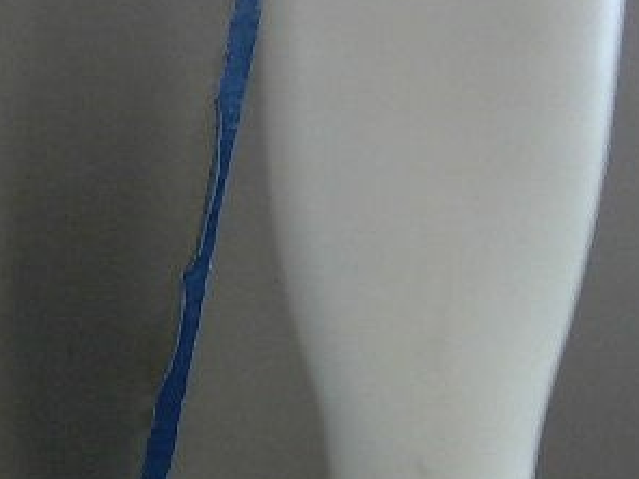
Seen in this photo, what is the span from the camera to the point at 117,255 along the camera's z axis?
358 millimetres

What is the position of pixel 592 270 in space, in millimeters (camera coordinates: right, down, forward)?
(103, 12, 377)

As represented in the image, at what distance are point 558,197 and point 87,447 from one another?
262 millimetres

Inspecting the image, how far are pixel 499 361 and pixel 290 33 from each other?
0.060m

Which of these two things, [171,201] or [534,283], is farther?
[171,201]

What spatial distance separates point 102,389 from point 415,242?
0.245 metres

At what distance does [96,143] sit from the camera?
34.8 centimetres

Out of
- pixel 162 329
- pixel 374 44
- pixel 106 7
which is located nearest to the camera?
pixel 374 44

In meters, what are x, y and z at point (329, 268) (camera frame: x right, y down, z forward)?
(0.001, 0.004, 0.153)

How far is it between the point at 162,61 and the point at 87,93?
2.8 centimetres

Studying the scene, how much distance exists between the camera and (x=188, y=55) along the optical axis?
1.131 ft

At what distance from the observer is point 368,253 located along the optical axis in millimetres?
150

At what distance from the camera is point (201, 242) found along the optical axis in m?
0.360

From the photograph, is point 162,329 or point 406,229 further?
point 162,329

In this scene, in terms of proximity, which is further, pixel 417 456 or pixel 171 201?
pixel 171 201

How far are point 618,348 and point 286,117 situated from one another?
26.7 centimetres

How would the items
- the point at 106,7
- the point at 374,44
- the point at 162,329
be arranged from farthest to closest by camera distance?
the point at 162,329
the point at 106,7
the point at 374,44

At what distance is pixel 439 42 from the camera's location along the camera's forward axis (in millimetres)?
147

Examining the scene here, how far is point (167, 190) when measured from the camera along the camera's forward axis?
355 mm

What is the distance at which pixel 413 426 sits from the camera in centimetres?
15.2

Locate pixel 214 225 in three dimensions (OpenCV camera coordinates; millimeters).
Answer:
(-38, -5, 359)

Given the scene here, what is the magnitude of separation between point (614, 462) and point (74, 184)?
233 mm

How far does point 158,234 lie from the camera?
1.173 ft
